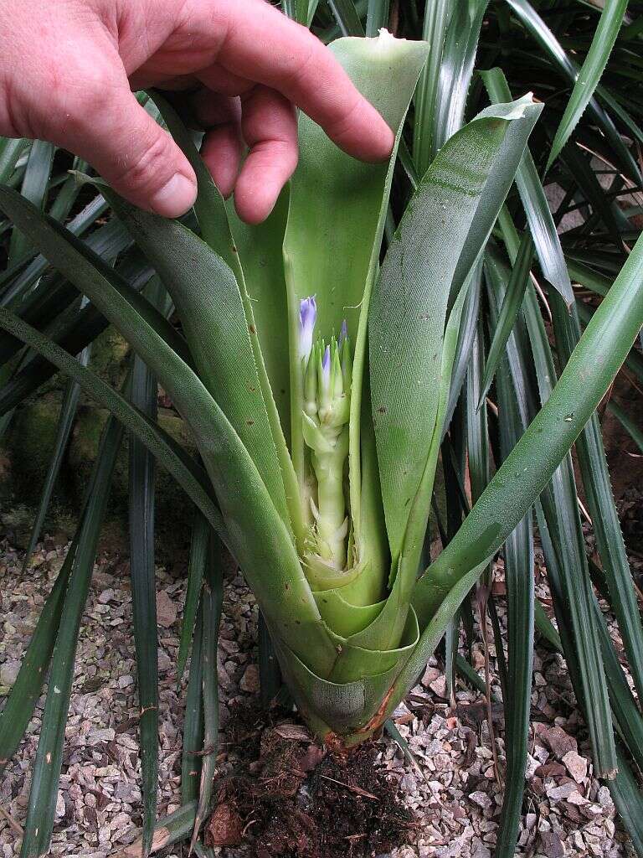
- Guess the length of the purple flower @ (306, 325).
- 2.3 cm
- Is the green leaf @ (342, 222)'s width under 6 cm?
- yes
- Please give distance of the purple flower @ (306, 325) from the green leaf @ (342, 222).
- 4.7 cm
